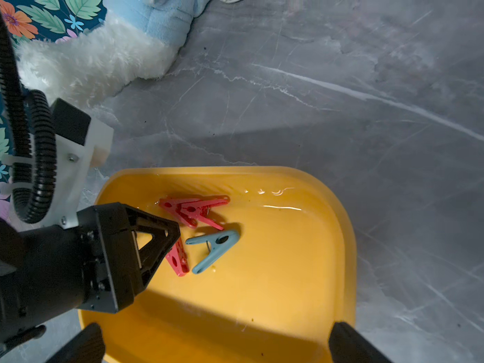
In this camera frame, the fingers aim at the white teddy bear near (98, 64) once they move up.
The white teddy bear near (98, 64) lies to the gripper's left.
